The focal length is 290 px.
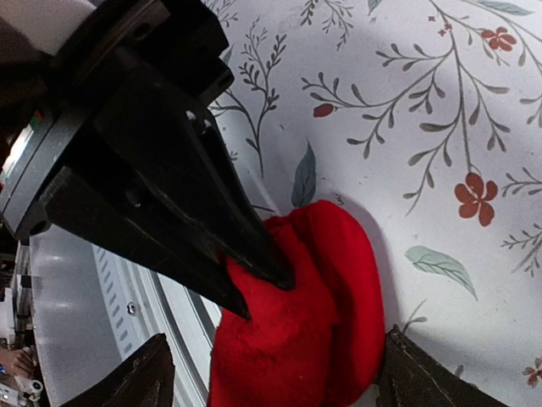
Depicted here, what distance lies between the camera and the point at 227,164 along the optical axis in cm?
10.7

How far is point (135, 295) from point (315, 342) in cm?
15.7

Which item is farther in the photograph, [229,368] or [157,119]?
[229,368]

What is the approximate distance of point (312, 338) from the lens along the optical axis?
83 mm

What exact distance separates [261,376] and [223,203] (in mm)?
55

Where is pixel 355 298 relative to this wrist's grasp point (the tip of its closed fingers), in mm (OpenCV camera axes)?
(28, -18, 4)

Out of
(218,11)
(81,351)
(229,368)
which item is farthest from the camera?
(81,351)

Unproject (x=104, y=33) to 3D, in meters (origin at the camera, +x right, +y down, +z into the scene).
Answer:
(-0.047, -0.047, 0.062)

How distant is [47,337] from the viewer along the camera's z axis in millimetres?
350

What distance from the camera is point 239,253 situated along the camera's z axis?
0.084 meters

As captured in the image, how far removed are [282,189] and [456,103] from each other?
0.086 meters

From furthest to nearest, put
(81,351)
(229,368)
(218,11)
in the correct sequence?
(81,351), (218,11), (229,368)

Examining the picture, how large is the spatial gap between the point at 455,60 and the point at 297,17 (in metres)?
0.099

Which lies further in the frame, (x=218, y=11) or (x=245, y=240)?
(x=218, y=11)

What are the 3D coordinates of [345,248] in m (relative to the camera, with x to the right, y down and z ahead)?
(0.026, 0.017, 0.102)

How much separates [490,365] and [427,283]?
4.1 cm

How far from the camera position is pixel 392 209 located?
0.104 meters

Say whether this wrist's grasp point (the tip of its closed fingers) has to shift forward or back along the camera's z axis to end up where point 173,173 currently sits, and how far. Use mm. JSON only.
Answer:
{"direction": "back", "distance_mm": 23}

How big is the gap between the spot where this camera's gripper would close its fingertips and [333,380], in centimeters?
2.7

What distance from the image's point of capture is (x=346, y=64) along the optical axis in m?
0.127

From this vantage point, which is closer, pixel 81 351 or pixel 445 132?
pixel 445 132

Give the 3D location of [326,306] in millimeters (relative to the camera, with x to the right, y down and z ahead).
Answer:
(18, 36, 93)

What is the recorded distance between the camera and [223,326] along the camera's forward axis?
99 mm

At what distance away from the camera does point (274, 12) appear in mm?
164

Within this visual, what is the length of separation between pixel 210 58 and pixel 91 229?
3.01 inches

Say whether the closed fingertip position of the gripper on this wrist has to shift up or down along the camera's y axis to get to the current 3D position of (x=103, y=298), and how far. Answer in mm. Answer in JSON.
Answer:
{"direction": "down", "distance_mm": 34}

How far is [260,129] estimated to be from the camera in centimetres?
15.0
